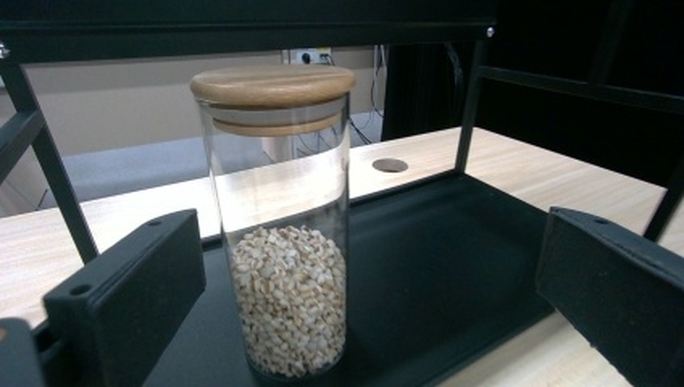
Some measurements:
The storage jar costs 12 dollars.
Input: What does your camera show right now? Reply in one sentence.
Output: A clear glass jar with a wooden lid, partly filled with pale grains, stands on a dark shelf between two black gripper fingers, with a light wood table behind it.
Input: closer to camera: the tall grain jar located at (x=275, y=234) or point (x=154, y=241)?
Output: Point (x=154, y=241)
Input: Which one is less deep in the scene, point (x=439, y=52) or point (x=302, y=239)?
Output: Point (x=302, y=239)
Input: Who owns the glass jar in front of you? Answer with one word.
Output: Unknown
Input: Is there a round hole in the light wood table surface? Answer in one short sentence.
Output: Yes, there is a round hole in the table.
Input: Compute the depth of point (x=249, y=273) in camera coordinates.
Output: 6.6 in
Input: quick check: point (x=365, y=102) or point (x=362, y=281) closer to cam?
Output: Point (x=362, y=281)
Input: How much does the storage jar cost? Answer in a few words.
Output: 12 dollars
